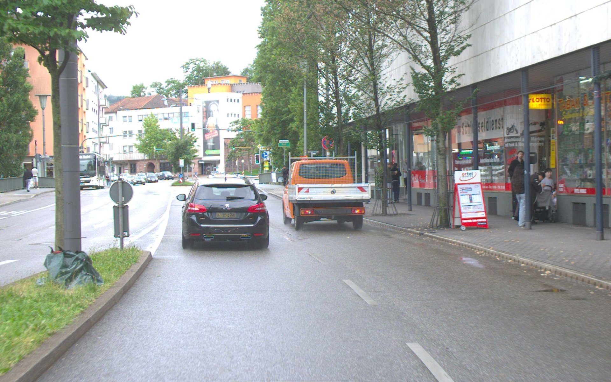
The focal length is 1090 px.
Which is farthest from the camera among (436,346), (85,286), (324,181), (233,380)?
(324,181)

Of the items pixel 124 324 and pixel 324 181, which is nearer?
pixel 124 324

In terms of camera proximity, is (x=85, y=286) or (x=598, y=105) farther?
(x=598, y=105)

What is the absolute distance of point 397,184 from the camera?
43.0 m

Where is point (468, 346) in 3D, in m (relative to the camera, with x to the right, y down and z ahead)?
(1.48, 1.42, 9.79)

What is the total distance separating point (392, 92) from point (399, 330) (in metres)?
26.3

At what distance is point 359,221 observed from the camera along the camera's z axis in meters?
29.5

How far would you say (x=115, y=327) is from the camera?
1090 centimetres

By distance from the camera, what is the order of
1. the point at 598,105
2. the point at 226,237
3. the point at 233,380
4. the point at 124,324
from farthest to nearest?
the point at 598,105
the point at 226,237
the point at 124,324
the point at 233,380

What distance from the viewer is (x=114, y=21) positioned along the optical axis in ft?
43.4

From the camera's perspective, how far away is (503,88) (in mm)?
27859

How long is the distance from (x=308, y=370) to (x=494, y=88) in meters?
20.7

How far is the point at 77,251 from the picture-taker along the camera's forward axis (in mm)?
13493

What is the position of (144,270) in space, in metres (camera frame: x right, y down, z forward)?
(-2.34, 1.22, 16.08)

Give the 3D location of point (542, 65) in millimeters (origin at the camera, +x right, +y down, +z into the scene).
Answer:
(5388, -2733, 24584)

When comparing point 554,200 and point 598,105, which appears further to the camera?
point 554,200

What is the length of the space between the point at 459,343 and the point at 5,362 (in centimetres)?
418

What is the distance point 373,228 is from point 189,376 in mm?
20811

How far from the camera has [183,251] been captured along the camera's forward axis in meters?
21.1

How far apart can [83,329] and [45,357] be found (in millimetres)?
1531

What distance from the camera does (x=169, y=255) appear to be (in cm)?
2020

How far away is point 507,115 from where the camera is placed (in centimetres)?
3298

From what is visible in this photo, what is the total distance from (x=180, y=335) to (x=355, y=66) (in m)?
34.2
